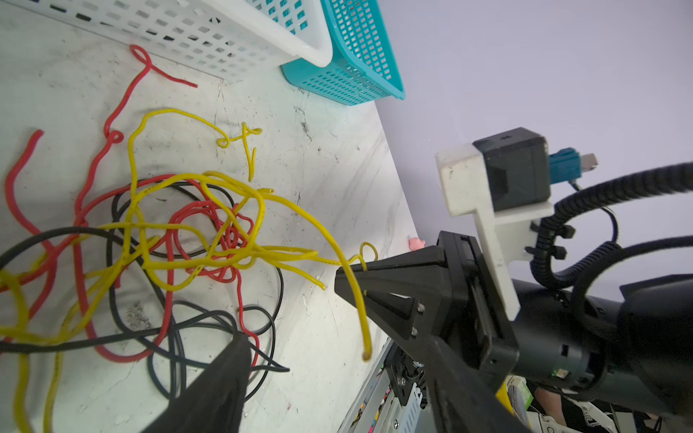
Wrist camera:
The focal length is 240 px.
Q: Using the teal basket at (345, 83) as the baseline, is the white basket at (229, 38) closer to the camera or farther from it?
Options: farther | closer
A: closer
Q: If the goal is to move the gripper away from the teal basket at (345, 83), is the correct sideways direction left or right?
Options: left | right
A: left
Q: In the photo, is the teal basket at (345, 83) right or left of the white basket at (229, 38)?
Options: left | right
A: right
